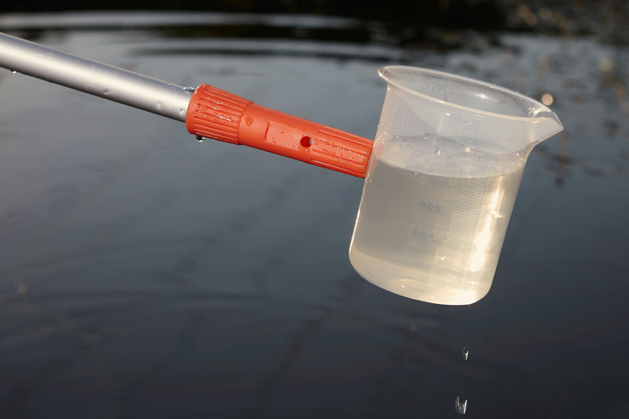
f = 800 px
Q: For this image, determine the depth of the clear beaker @ 443,184. No need to be exact. Tell me briefly.
A: 17 inches from the camera.
Q: I'm curious how wide the ridged grip on orange handle is. No need to be exact. Answer in a sentence.
A: It's about 1 inch across.
Q: Longest side of the ridged grip on orange handle — how long? No need to be exact. Answer in a sentence.
A: It's 4 inches long.
Q: Guess the length of the beaker rim. No need to be exact. Tell me briefly.
A: Maybe 4 inches.
